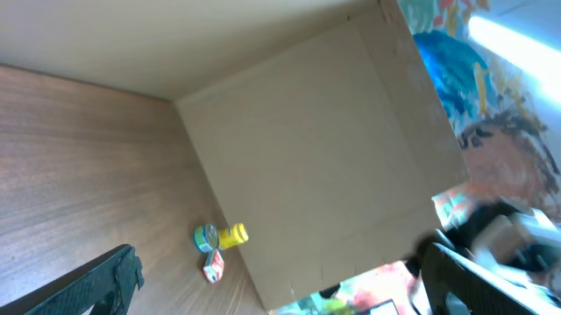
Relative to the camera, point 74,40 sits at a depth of 18 in.
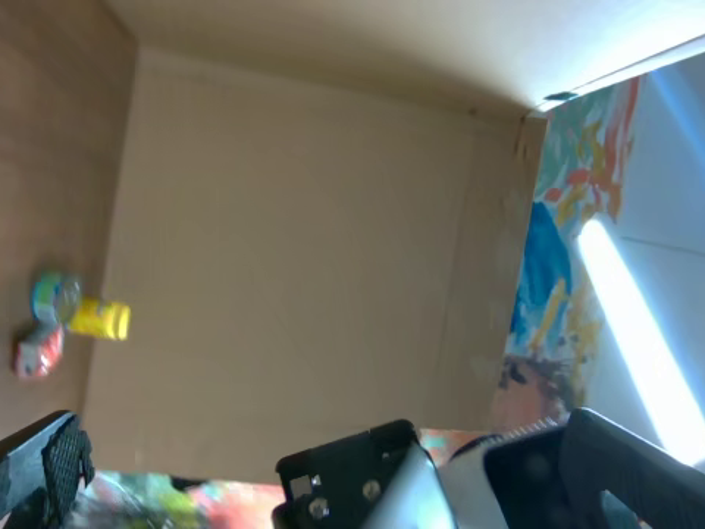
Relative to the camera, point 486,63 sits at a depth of 27 in.
